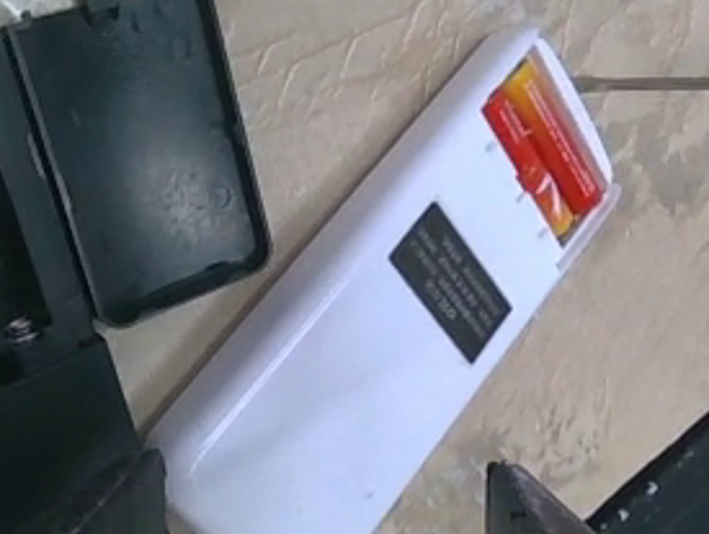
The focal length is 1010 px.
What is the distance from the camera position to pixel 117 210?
0.18 metres

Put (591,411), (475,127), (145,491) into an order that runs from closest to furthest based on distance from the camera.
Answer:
(145,491)
(475,127)
(591,411)

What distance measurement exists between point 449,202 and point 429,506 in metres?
0.08

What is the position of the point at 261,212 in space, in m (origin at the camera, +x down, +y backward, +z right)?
(-0.010, -0.198, -0.018)

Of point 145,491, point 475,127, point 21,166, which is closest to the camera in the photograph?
point 145,491

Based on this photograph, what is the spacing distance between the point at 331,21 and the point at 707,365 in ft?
0.58

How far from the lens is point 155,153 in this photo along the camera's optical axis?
0.618ft

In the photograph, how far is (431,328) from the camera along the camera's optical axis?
0.710ft

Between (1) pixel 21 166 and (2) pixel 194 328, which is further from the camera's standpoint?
(2) pixel 194 328

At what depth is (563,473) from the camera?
0.922 ft

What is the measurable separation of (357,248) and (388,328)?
0.74 inches

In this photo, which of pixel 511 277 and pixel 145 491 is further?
pixel 511 277

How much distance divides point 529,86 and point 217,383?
9.5 cm

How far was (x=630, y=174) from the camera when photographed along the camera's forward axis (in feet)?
0.91

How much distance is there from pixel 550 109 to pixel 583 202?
2.5 cm

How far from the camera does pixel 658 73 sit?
0.28m

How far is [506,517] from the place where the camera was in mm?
122

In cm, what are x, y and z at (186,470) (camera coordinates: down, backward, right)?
(3.8, -18.8, -3.1)

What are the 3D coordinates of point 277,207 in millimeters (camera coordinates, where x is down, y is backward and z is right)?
(-12, -210, -16)

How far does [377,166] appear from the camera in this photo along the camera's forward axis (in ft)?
0.72

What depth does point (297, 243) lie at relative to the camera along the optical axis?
8.43 inches

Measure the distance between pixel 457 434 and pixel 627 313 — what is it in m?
0.07

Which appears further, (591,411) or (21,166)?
(591,411)
